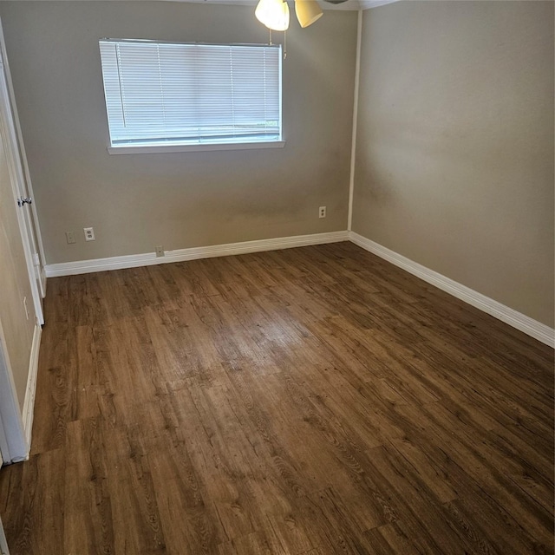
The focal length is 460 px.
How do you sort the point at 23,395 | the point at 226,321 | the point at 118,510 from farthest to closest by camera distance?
the point at 226,321
the point at 23,395
the point at 118,510

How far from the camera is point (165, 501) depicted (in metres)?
1.88

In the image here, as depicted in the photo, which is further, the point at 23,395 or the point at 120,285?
the point at 120,285

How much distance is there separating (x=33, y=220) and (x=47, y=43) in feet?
4.62

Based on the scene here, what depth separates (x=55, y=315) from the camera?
347 cm

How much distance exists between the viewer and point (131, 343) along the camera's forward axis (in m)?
3.08

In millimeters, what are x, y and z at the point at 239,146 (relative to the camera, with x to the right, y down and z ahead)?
(-363, -1263, 4465)

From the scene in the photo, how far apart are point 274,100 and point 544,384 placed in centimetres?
335

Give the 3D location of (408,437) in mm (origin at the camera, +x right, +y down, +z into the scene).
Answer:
(624, 766, 2223)

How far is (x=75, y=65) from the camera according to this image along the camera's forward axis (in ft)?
12.4

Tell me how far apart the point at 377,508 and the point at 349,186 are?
3.77m

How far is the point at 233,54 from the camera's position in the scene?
422cm

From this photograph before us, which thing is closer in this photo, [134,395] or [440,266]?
[134,395]

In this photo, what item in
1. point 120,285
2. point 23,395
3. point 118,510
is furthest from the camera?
point 120,285

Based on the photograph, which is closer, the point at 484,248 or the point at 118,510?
the point at 118,510

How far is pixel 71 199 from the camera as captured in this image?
160 inches

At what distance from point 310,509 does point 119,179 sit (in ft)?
10.9

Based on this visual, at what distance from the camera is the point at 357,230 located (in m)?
5.09

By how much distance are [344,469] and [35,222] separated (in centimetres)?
329

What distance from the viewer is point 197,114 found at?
14.0ft

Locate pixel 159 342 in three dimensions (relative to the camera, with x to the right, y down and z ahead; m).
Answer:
(-0.78, 0.43, 3.10)

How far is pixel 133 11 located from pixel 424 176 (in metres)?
2.77

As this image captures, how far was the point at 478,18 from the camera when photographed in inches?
125
